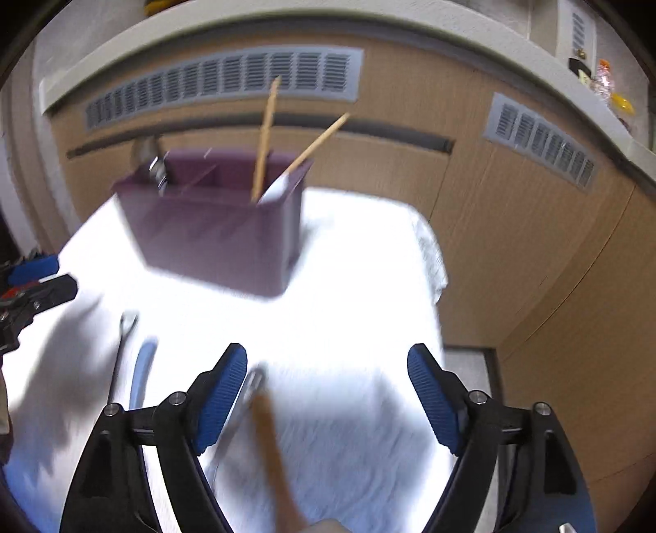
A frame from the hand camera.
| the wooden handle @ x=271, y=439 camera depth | 0.139 metres. |
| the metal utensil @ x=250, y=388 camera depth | 0.168 metres. |
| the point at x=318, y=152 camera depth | 0.346 metres. |
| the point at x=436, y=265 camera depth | 0.392 metres. |
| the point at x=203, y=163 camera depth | 0.215 metres. |
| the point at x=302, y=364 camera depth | 0.187 metres. |
